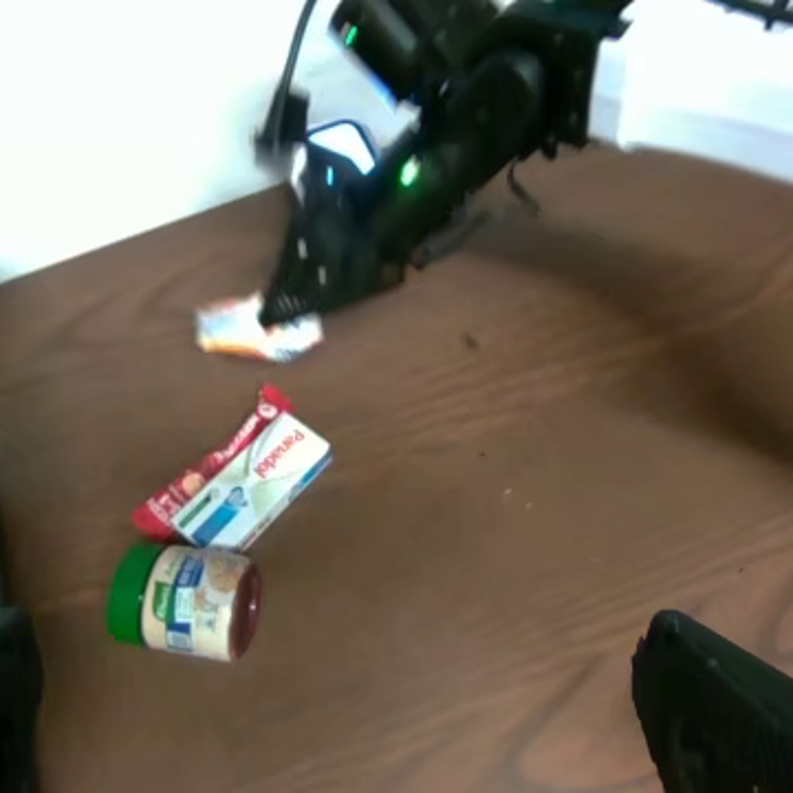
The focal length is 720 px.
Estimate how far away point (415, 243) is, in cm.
43.7
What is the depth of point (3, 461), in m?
0.591
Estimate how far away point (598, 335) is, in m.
0.610
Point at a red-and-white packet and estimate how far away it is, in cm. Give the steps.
Pixel: (153, 516)
Endpoints: (143, 533), (283, 392)
Size in the image = √((283 - 143)² + (533 - 392)²) = 199 px
True size ≈ 15.6 cm
Distance from the camera = focal length · true size / size in the image = 720 · 15.6 / 199 = 56.4 cm
